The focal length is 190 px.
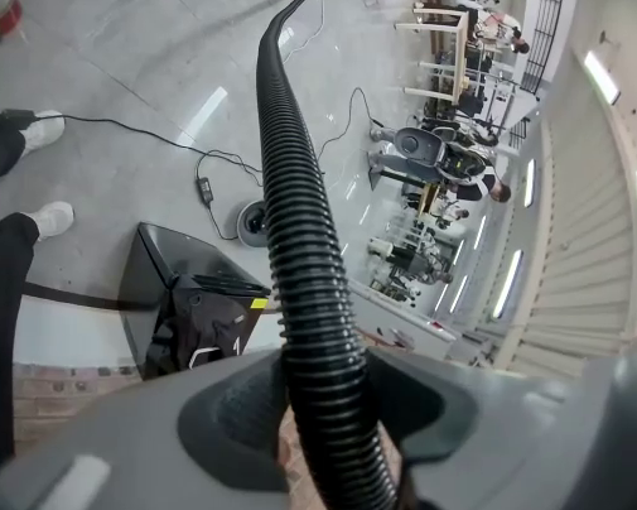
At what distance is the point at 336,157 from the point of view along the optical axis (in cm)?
150.9

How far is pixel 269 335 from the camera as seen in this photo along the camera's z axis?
1257 millimetres

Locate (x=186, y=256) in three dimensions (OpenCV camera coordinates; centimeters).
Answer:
(-44.0, 0.6, 56.2)

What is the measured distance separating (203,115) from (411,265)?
3.48 m

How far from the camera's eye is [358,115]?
1492 millimetres

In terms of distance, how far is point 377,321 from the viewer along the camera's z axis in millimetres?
1564

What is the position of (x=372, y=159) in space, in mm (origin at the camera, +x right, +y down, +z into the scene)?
(629, -1115, 2036)

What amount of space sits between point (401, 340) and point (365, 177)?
176.5 centimetres

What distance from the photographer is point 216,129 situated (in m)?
0.70

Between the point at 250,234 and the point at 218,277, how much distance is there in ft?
1.88

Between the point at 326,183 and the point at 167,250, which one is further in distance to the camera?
the point at 326,183

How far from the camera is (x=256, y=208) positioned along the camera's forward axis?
1068mm

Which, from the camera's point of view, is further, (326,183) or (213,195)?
(326,183)

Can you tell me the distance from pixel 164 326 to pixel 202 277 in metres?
0.16

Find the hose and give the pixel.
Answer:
[293, 224]

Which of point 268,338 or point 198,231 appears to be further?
point 268,338

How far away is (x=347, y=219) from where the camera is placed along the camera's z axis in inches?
85.62

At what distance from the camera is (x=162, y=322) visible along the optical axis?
1.274ft
